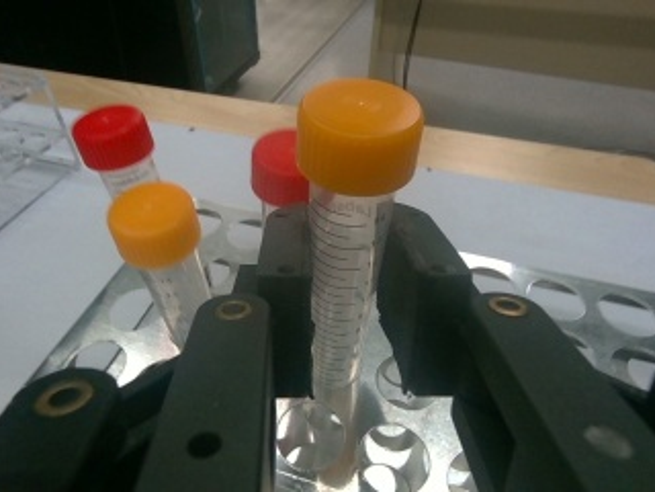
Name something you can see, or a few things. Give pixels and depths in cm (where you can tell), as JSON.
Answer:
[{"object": "clear plastic tube", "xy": [344, 298]}, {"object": "shiny metal rack", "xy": [596, 312], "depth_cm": 15.7}]

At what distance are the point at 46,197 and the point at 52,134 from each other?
4.6 centimetres

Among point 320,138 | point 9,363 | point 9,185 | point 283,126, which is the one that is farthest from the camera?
point 283,126

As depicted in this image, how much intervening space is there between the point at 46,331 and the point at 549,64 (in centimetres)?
147.5

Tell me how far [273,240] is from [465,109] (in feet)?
6.570

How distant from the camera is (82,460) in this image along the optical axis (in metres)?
0.048

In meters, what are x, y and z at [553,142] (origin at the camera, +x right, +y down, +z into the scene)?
(0.864, -0.396, 1.724)

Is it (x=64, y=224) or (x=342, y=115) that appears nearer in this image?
(x=342, y=115)

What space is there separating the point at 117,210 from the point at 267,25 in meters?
2.793

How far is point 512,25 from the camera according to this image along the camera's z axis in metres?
1.280

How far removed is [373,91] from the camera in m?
0.071

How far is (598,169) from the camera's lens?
387 millimetres

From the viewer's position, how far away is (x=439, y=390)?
3.41 inches

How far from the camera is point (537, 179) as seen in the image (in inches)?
14.70

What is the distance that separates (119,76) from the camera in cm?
137.5

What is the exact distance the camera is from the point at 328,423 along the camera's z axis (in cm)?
10.9

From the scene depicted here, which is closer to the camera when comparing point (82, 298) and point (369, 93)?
point (369, 93)

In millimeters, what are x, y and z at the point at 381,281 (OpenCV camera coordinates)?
(12, 8, 96)
